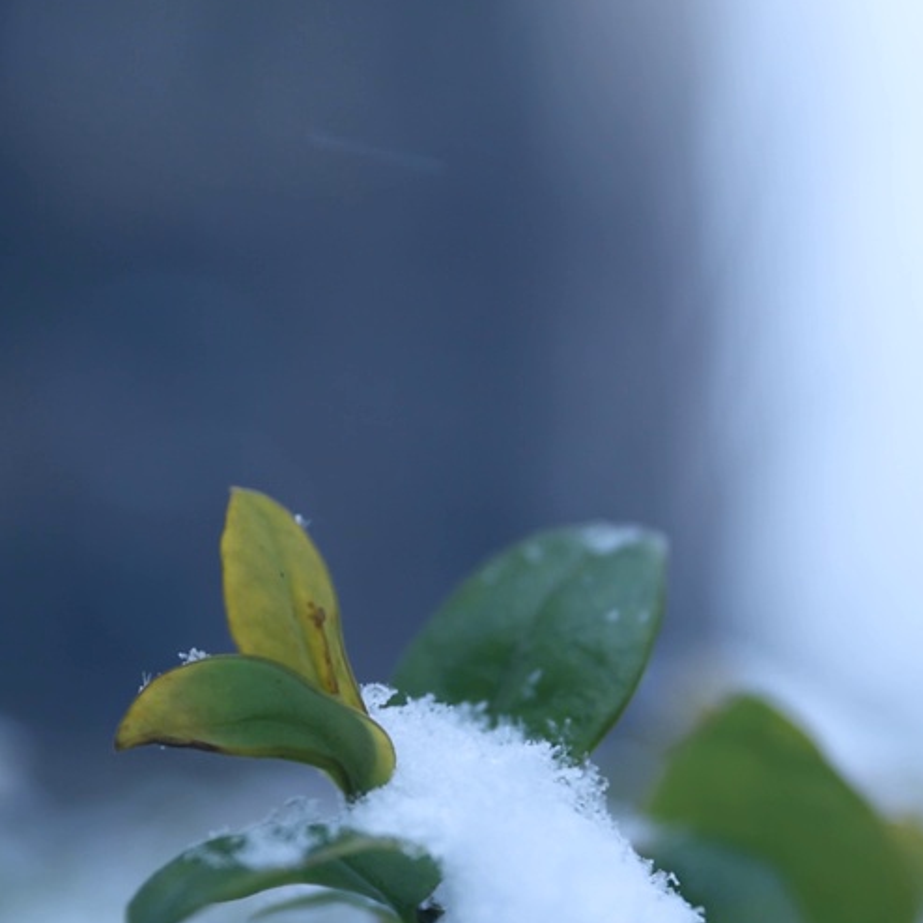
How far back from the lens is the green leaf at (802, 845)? The green leaf at (802, 845) sits about 23.6 cm away.
